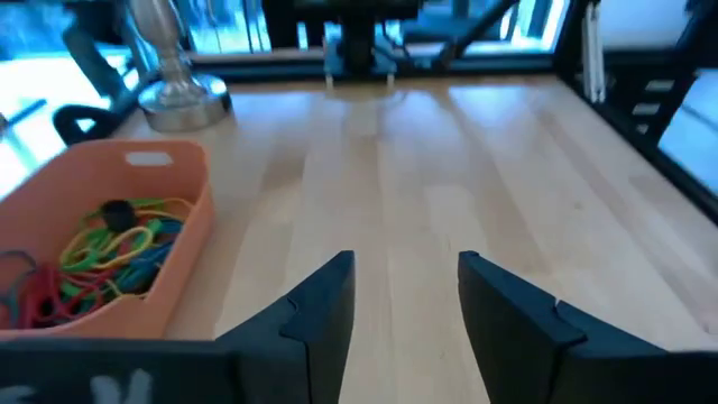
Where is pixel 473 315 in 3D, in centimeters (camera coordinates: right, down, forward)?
(2.9, 2.8, 9.3)

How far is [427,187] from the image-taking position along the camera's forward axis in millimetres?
411

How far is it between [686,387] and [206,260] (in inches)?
13.70

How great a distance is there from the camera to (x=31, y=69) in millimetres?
3126

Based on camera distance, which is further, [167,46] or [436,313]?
[167,46]

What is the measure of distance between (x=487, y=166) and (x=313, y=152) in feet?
0.72

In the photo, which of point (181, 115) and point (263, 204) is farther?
point (181, 115)

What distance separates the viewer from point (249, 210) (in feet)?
1.27

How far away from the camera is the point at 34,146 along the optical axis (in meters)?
0.49

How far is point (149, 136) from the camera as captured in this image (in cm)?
51.0

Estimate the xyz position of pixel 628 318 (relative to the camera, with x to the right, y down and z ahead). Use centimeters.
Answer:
(20.9, 8.8, 28.2)

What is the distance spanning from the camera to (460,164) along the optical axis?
0.45 meters

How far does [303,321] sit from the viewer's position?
65 millimetres

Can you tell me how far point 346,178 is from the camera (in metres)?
0.43

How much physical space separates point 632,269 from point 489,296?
0.32 meters

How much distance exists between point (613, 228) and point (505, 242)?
114 millimetres

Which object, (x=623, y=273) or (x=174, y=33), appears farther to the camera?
(x=174, y=33)
